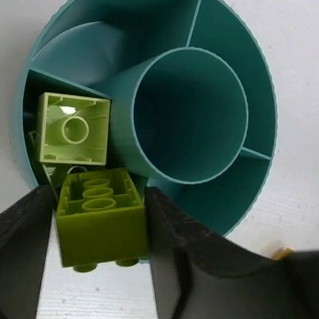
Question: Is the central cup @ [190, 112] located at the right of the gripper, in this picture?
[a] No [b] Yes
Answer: b

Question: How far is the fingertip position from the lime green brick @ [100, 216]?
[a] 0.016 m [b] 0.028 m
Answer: b

